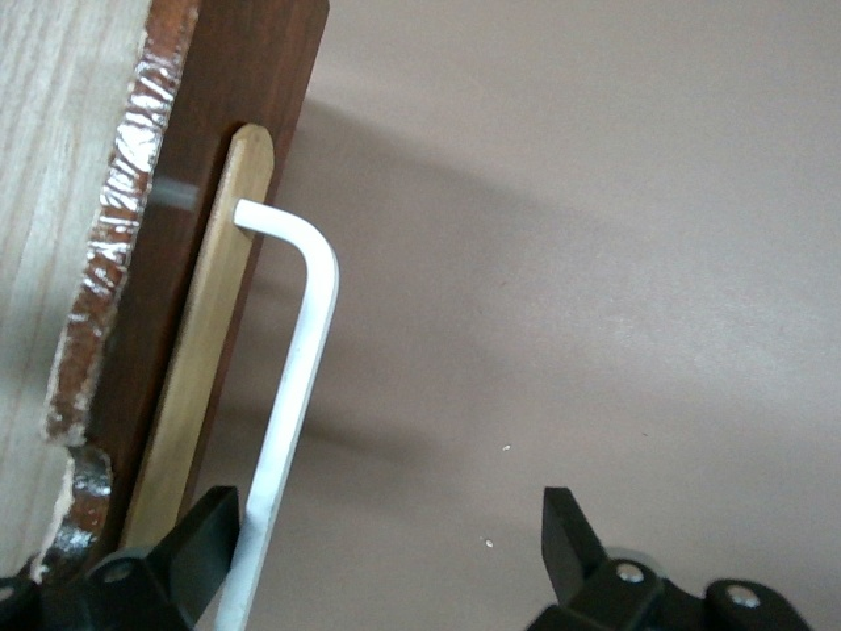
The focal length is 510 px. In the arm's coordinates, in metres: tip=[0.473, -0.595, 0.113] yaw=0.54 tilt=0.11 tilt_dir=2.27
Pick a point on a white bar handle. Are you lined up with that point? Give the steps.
White bar handle: pixel (252, 216)
Spot straight below the gripper: (410, 437)
Error right in the picture ≈ -0.033 m
Error up in the picture ≈ 0.090 m
Picture right, in the arm's axes = (cos(yaw), sin(yaw)) = (cos(0.54), sin(0.54)) = (0.858, 0.514)
Picture up, in the arm's axes = (-sin(yaw), cos(yaw)) = (-0.514, 0.858)
Move = error right * picture right + error up * picture up = -0.033 * (0.858, 0.514) + 0.090 * (-0.514, 0.858) = (-0.075, 0.060) m
Goal = tip + move = (0.473, -0.595) + (-0.075, 0.060) = (0.398, -0.535) m
Distance to move = sqrt((-0.075)^2 + 0.060^2) = 0.096 m
Lined up (within 0.02 m)? 0.096 >= 0.02, so no
